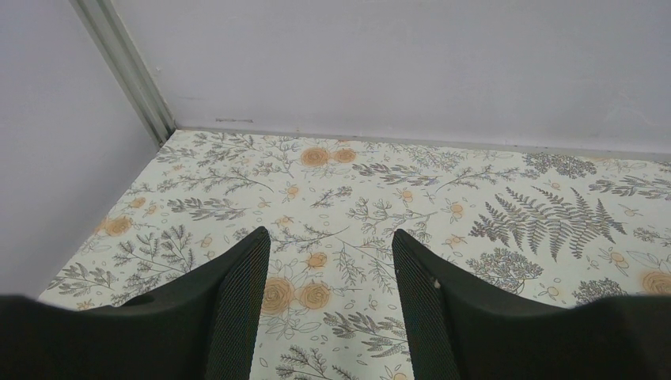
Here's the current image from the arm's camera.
1. Is the surface at column 248, row 96 nearer to the camera than the surface at column 572, row 247, or the other way round? Answer in a sentence.
I'd say the surface at column 572, row 247.
2. Which one is more in the foreground, the surface at column 189, row 290 or the surface at column 229, row 136? Answer in a sentence.
The surface at column 189, row 290 is in front.
3. farther from camera: the surface at column 236, row 362 or the surface at column 319, row 115? Answer in a sentence.
The surface at column 319, row 115 is deeper.
4. depth of the surface at column 252, row 145
Tell me briefly.
Roughly 49.0 cm.
